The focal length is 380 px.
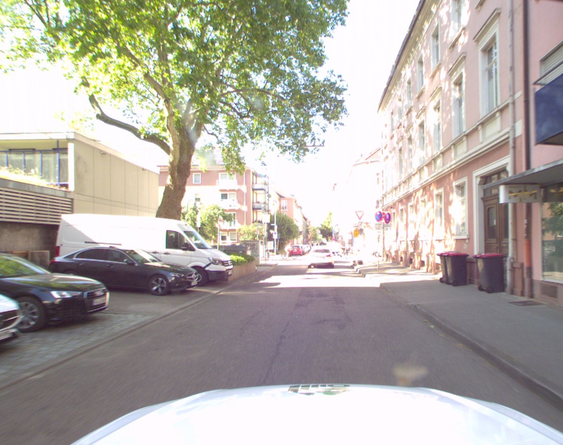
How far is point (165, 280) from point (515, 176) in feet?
32.6

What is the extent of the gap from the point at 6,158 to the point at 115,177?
519 centimetres

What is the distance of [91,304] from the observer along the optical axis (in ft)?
25.2

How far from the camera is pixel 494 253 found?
9882 millimetres

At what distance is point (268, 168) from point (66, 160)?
1195cm

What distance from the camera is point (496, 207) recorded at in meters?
10.8

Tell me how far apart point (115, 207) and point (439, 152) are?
740 inches

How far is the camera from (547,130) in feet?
21.0

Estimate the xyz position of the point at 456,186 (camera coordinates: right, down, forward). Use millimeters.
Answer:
(6605, -1319, 13692)

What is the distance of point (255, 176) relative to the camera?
57.9m

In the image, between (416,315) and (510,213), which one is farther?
(510,213)

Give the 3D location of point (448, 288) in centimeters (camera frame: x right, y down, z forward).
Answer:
(523, 204, 1121)

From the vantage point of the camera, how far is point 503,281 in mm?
10096

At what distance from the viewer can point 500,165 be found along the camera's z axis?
10.1 meters

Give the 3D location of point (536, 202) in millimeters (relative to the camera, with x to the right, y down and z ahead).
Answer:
(5964, -451, 8306)

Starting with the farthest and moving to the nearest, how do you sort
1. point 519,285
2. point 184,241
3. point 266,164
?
point 266,164 → point 184,241 → point 519,285

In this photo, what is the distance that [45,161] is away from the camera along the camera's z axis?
22351mm

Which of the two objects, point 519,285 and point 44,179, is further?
point 44,179

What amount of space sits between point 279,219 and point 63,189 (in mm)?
46700

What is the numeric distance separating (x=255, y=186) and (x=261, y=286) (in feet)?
136

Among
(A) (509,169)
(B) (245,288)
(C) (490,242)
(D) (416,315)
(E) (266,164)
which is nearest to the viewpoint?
(D) (416,315)

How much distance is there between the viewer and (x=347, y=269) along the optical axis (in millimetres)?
23570

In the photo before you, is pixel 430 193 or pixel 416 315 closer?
pixel 416 315
